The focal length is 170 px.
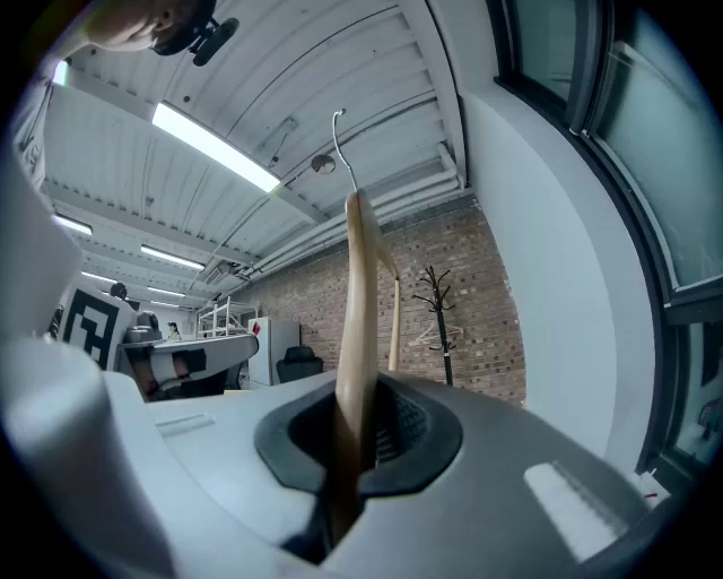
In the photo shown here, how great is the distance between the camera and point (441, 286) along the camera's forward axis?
5.138ft

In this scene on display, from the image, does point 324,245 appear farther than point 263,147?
Yes

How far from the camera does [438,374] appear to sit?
142.3cm

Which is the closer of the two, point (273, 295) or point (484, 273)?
point (484, 273)

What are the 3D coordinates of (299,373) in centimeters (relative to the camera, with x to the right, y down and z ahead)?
(-69.2, 93.1, 167.8)

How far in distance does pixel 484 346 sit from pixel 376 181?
2.027 m

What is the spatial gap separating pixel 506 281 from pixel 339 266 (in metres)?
1.895

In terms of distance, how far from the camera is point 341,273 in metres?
2.214

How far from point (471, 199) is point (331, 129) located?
60.38 inches

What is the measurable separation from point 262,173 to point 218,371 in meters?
1.641

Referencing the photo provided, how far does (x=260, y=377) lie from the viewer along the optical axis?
1846 mm

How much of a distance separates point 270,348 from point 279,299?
1162 mm

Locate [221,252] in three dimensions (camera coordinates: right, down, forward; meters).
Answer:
(-2.590, -0.643, 2.567)

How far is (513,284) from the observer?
1183 millimetres

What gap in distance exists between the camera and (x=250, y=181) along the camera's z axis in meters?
1.201

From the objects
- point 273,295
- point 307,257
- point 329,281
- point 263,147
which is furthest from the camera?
point 273,295

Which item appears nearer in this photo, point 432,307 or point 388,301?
point 432,307

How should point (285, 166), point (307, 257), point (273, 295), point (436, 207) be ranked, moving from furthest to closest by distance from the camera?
1. point (273, 295)
2. point (307, 257)
3. point (436, 207)
4. point (285, 166)

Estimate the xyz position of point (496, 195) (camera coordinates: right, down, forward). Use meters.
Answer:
(1.045, -0.732, 1.049)

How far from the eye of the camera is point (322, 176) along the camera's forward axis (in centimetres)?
165.3

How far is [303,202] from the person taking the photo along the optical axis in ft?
6.320

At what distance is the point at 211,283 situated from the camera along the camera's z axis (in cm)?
331.2

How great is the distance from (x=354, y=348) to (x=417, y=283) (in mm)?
1705
